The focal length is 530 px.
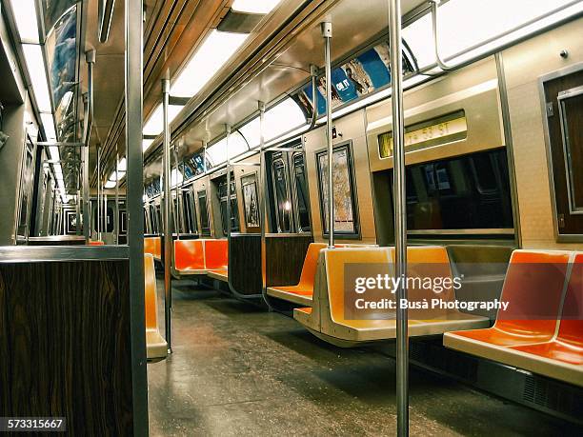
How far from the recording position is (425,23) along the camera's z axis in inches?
178

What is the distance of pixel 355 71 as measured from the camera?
5582mm

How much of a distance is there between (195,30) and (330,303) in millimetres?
2355

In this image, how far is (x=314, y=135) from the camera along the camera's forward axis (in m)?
6.75

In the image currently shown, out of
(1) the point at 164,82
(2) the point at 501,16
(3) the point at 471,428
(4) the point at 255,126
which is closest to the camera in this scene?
(3) the point at 471,428

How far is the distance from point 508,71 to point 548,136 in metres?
0.58

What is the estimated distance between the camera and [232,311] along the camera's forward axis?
300 inches

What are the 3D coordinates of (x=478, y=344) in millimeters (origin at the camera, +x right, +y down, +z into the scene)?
(1108, 744, 3121)

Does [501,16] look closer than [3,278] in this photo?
No

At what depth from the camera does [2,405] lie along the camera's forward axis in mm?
1444

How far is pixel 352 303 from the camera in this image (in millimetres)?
4188

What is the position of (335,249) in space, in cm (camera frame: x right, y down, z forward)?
(35, 25, 422)

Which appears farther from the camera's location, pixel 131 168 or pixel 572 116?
pixel 572 116

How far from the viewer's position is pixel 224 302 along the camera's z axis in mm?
8664

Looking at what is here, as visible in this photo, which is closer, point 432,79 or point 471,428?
point 471,428

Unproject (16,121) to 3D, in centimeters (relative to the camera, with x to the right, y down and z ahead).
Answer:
(-279, -99, 535)

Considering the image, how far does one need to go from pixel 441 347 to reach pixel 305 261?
8.29 feet

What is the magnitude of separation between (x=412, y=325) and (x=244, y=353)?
1.83 m

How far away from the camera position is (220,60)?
16.0 ft

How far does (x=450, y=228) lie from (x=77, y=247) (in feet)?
12.3

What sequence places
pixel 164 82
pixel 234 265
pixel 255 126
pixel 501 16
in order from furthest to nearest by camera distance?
pixel 255 126
pixel 234 265
pixel 164 82
pixel 501 16

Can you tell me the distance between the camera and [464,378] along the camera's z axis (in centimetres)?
390

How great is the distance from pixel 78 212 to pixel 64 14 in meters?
9.46
